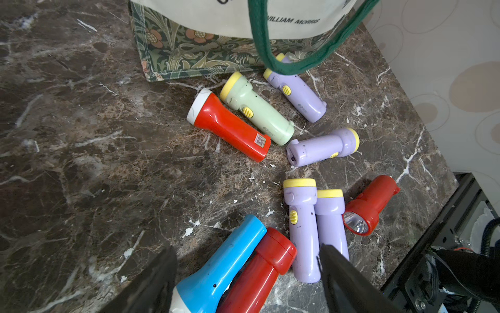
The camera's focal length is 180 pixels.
Input: How far must I push the gripper forward so the fingertips line up with the blue flashlight located at [222, 265]?
A. 0.6 inches
B. 1.1 inches
C. 2.2 inches
D. 4.1 inches
Output: C.
Input: How far does the lilac flashlight located at [297, 95] sit to either side of the jaws?
A. 3.4 inches right
B. 3.4 inches left
Output: A.
Input: side-to-side offset of the blue flashlight located at [222, 265] from fingertips
A. 1.1 inches left
B. 1.1 inches right
Output: A.
